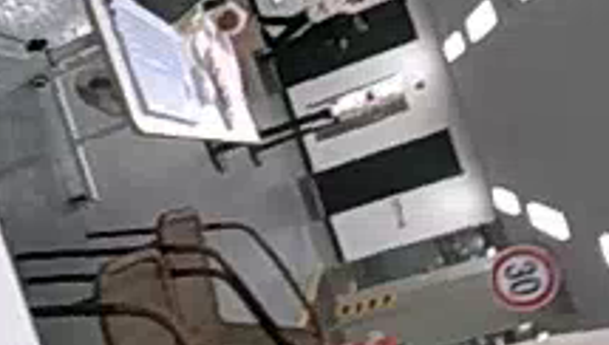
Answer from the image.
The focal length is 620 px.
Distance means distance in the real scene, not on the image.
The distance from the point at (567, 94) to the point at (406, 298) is 3.34 metres.
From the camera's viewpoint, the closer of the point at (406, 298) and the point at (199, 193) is the point at (199, 193).
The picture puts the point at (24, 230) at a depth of 1.78 metres.
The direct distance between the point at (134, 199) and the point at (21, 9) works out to 0.95 metres.
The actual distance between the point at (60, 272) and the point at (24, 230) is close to 0.21 metres.
